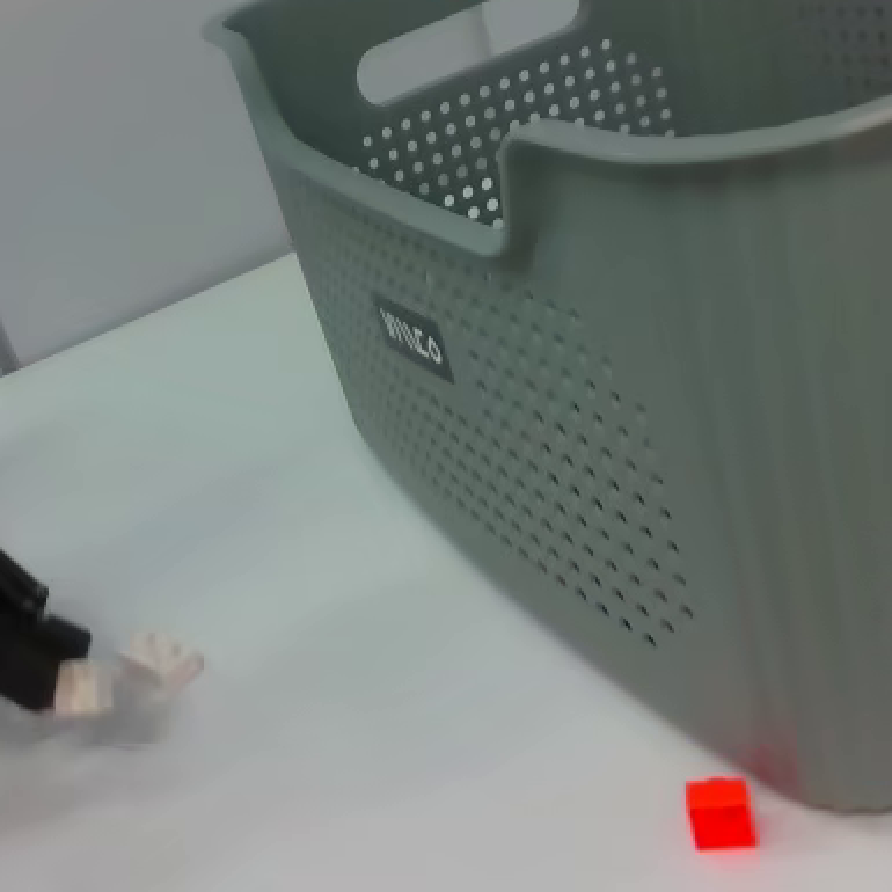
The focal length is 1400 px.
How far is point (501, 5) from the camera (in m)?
0.910
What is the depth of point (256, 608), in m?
0.554
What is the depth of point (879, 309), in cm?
29.7
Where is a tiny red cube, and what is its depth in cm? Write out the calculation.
Location: (719, 805)
Edge pixels: (692, 819), (749, 809)
Apparent size = √((749 - 692)² + (819 - 809)²) = 58 px
Actual size ≈ 1.5 cm
Distance from the camera = focal length · actual size / apparent size = 1400 · 1.5 / 58 = 36.2 cm
